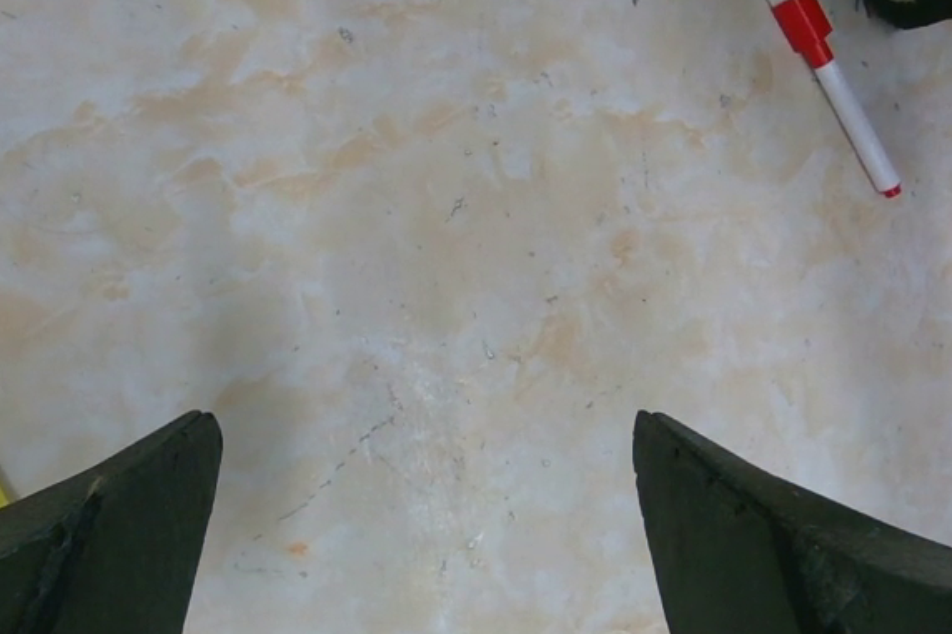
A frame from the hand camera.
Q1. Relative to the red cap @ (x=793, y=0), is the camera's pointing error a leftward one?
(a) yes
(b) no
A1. a

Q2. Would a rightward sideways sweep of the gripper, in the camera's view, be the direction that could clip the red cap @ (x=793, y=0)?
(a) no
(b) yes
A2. b

